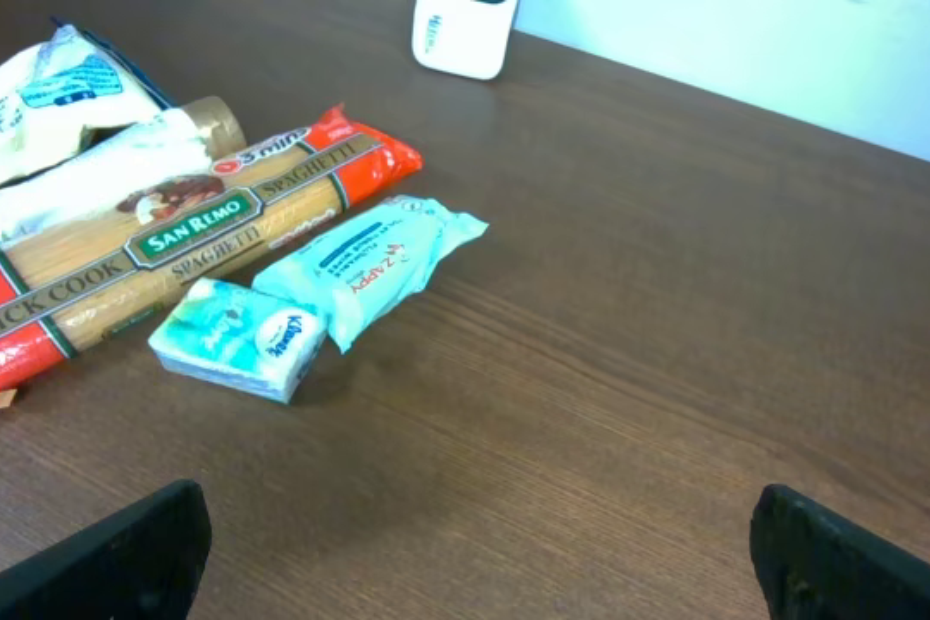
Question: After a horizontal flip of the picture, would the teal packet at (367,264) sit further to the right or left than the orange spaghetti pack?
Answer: left

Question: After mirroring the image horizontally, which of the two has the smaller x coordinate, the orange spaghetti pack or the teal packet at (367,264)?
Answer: the teal packet

